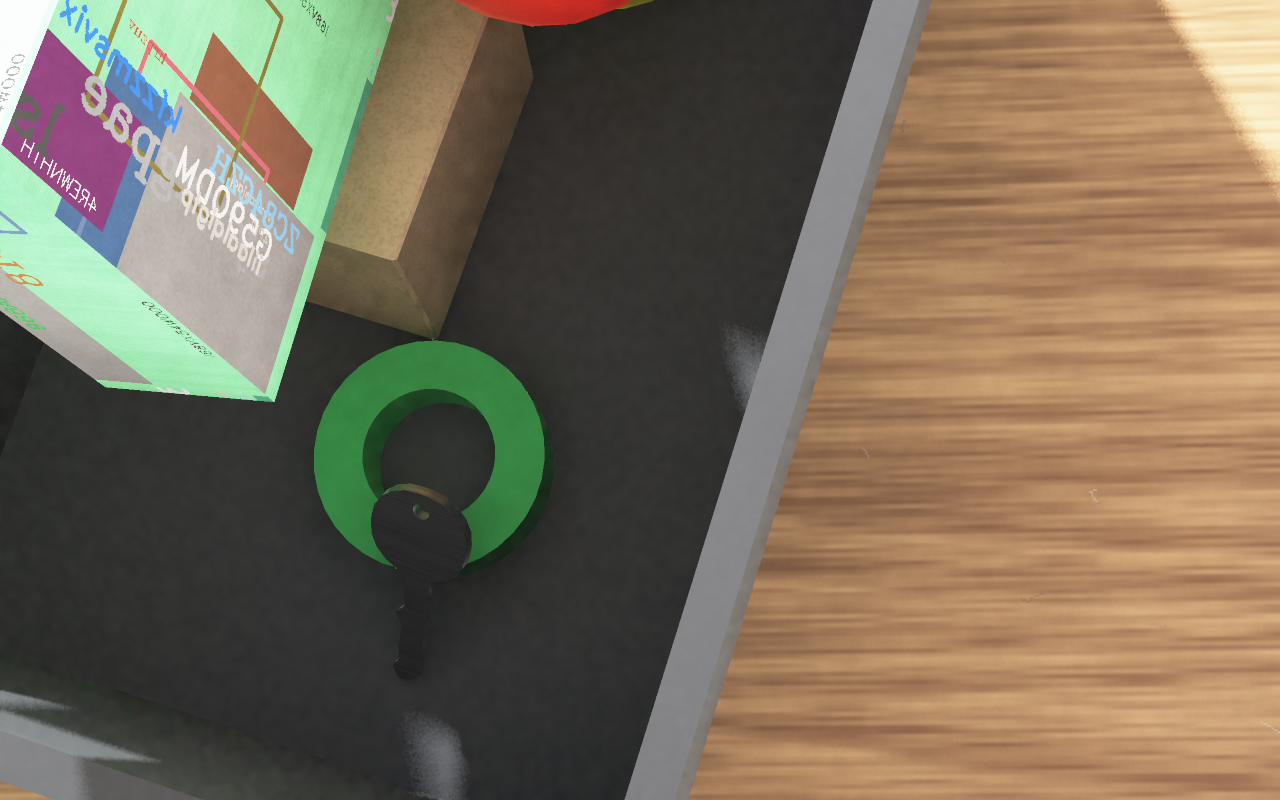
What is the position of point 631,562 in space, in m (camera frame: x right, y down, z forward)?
(-0.002, 0.040, 0.405)

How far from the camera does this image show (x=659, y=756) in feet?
0.923

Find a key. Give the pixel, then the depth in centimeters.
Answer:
(419, 557), 37.9 centimeters

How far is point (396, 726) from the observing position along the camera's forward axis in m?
0.401

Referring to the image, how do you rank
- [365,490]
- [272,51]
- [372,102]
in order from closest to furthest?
[272,51]
[372,102]
[365,490]

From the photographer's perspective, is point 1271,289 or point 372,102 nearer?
point 372,102

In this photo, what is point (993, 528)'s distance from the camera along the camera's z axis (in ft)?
1.324

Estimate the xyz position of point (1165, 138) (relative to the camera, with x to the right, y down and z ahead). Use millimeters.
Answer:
(133, -66, 418)

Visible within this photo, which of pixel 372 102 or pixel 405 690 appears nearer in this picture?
pixel 372 102

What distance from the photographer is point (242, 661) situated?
0.407 meters

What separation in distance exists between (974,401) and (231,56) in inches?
8.01

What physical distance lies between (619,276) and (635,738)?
4.51 inches

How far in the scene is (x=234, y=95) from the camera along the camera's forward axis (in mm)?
295

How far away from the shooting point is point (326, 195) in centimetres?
32.7

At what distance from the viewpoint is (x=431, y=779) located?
15.69 inches

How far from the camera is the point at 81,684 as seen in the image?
39.5 cm

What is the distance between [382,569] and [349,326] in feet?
0.205

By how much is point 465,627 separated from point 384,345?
0.074 metres
